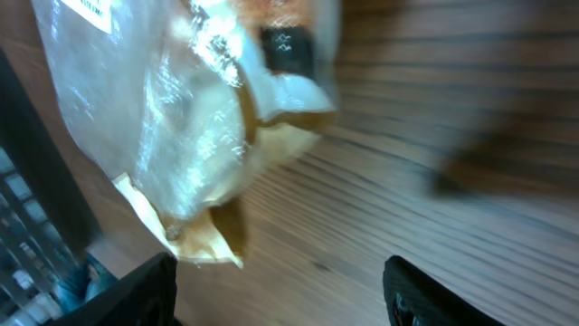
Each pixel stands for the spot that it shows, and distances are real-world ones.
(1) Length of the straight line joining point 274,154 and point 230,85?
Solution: Straight line: 2.7 centimetres.
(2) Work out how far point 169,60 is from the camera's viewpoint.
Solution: Roughly 8.8 centimetres from the viewpoint.
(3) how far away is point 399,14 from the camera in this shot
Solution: Somewhere near 8.5 centimetres.
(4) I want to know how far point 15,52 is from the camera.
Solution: Maybe 29.1 centimetres.
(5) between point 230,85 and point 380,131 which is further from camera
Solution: Point 380,131 is more distant.
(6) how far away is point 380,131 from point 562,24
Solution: About 5.2 centimetres apart.
